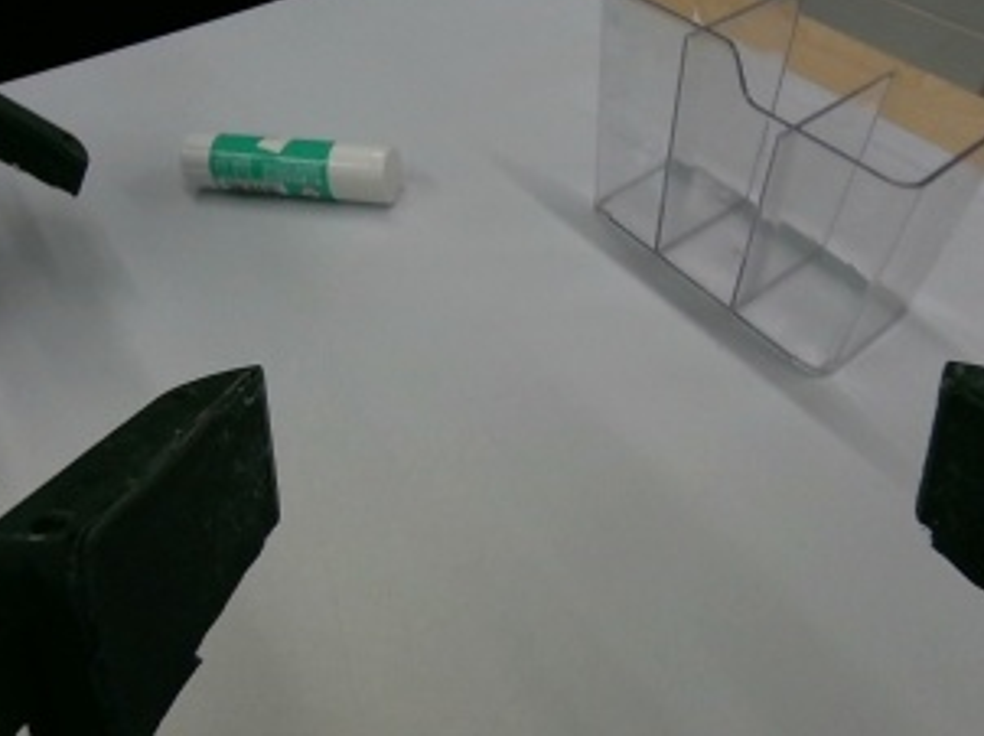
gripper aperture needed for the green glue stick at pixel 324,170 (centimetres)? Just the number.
2.4
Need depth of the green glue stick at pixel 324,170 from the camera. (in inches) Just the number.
12.0
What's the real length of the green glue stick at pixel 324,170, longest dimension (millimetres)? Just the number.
99
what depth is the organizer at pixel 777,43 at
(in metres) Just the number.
0.256
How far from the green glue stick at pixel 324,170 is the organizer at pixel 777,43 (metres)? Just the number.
0.188
